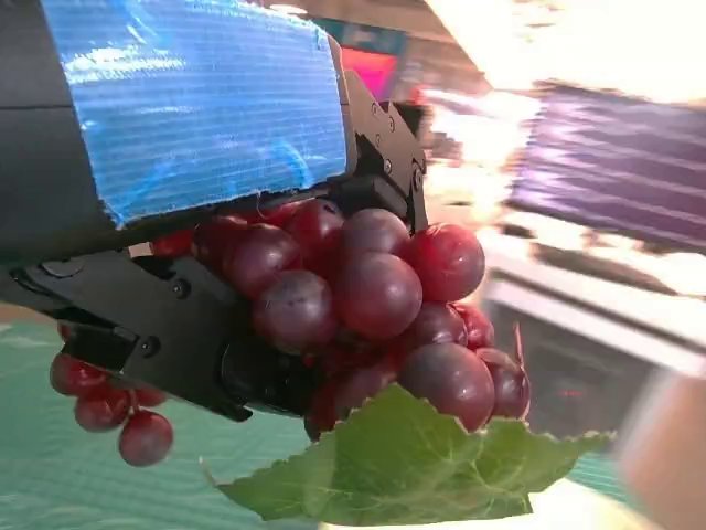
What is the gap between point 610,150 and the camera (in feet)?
3.864

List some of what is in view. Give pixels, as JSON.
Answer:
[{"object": "grapes", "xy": [364, 299]}, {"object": "green leaf", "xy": [419, 465]}]

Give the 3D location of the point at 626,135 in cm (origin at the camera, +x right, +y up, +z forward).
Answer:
(73.9, 35.7, 115.3)

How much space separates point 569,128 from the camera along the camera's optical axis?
47.00 inches

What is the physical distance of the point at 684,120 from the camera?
3.608 ft

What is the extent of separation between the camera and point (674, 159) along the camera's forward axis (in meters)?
1.136

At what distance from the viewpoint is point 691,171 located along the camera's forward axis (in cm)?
113.4

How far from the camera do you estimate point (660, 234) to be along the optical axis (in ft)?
3.954

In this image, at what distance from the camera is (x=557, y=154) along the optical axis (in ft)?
4.008

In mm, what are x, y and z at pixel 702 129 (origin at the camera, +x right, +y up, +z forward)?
(895, 352, 1094)

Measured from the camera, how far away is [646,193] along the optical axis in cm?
118.4
